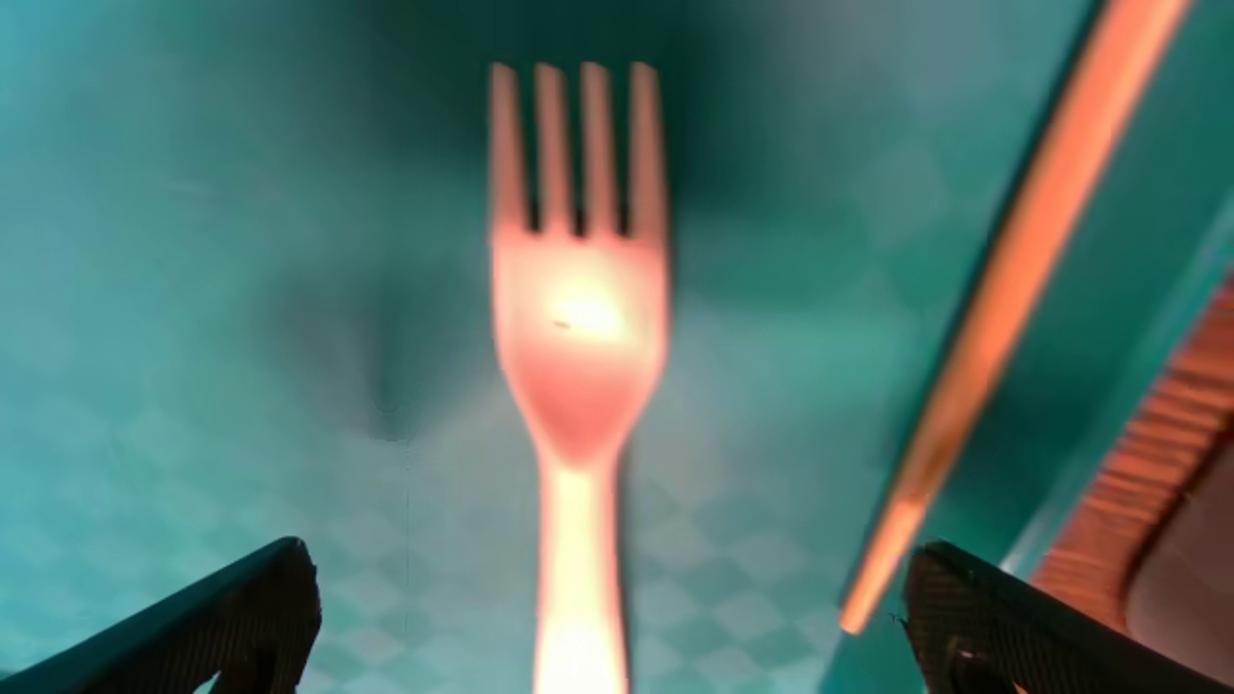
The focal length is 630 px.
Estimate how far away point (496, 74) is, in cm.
8.5
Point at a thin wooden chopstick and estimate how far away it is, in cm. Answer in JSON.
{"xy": [1055, 211], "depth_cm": 8.5}
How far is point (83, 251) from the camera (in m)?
0.101
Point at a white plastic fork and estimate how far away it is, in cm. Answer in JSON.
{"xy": [581, 278], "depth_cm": 9.0}
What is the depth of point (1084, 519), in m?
0.117
